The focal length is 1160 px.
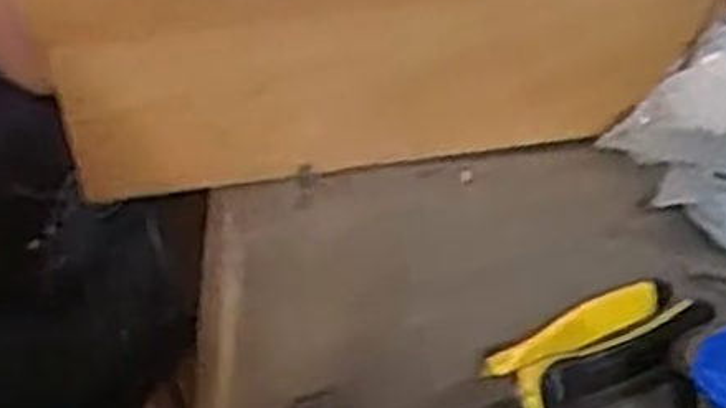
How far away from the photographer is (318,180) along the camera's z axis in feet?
2.390

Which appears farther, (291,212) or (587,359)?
(291,212)

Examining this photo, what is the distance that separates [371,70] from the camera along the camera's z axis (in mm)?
714

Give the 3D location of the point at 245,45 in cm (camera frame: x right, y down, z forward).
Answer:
(-6.7, -9.1, 67.5)

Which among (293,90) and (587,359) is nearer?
(587,359)

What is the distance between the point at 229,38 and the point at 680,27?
323 mm

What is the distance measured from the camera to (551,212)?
682 mm

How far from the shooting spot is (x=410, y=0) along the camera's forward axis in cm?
67.5

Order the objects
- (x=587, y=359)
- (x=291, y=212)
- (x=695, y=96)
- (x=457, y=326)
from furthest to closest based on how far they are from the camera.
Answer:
(x=291, y=212) → (x=695, y=96) → (x=457, y=326) → (x=587, y=359)

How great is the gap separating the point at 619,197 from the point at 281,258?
0.200 meters

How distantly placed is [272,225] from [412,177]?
9.3 centimetres

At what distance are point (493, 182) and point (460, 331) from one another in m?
0.174

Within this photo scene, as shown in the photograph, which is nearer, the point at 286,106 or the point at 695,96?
the point at 695,96

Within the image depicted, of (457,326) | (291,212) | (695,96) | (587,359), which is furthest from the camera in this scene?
(291,212)

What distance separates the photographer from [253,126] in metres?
0.751

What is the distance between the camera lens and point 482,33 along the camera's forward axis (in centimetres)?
70.9

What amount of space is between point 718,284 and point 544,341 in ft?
0.361

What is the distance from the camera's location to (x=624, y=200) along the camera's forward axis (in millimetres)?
661

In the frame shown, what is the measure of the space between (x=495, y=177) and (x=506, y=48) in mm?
80

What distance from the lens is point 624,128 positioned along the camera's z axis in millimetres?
625

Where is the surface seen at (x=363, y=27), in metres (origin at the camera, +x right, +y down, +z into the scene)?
(0.000, -0.103, 0.681)

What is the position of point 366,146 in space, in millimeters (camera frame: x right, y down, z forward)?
(3, -38, 770)

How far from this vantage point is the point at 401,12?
0.679 metres
